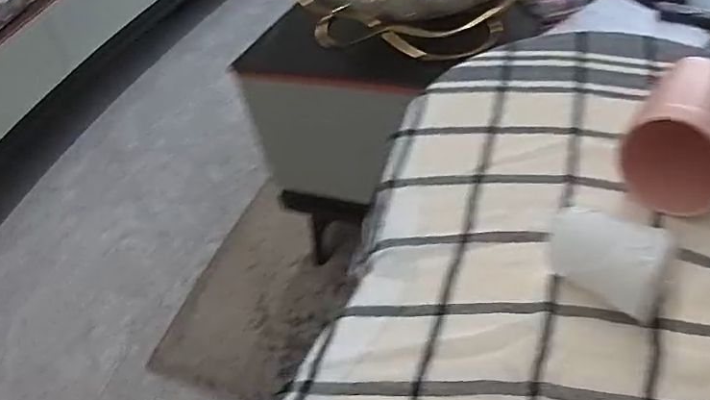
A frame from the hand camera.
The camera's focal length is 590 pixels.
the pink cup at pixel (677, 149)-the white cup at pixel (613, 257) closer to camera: white cup
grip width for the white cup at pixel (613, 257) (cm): 4.2
